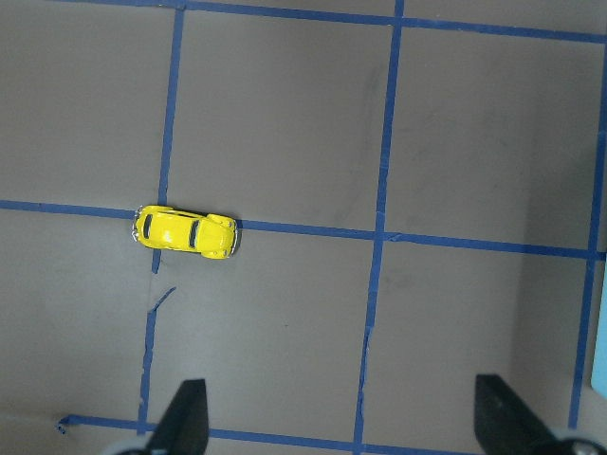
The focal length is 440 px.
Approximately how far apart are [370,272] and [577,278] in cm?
23.1

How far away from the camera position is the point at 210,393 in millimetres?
496

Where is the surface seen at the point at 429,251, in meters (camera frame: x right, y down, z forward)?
(0.134, 0.030, 0.490)

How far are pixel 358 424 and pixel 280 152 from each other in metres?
0.319

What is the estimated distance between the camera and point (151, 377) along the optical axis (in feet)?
1.630

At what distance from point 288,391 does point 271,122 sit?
30.4cm

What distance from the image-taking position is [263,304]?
1.620 ft

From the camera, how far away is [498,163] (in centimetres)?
48.6

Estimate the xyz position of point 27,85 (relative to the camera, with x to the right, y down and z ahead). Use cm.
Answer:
(-31.9, -15.7, 49.3)

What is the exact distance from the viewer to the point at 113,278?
0.496 m

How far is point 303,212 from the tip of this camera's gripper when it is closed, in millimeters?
340

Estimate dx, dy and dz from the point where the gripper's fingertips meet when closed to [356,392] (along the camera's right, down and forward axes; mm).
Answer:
(42, 130, 334)

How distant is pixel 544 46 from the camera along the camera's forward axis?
0.483 metres

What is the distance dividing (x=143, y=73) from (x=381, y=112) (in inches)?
10.63

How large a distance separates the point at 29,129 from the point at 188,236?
22.5 cm

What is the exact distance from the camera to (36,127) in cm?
49.4

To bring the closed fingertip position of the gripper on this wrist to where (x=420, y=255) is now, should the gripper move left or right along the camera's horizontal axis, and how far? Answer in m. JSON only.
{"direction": "right", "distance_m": 0.114}

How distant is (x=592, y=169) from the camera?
48.5cm

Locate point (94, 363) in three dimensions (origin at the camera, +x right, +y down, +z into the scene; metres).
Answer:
(-0.245, 0.159, 0.498)

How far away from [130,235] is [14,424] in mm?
258

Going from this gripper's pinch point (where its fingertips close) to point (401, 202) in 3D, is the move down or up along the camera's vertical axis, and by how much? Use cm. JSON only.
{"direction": "up", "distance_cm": 8.5}

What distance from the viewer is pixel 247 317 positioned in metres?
0.494
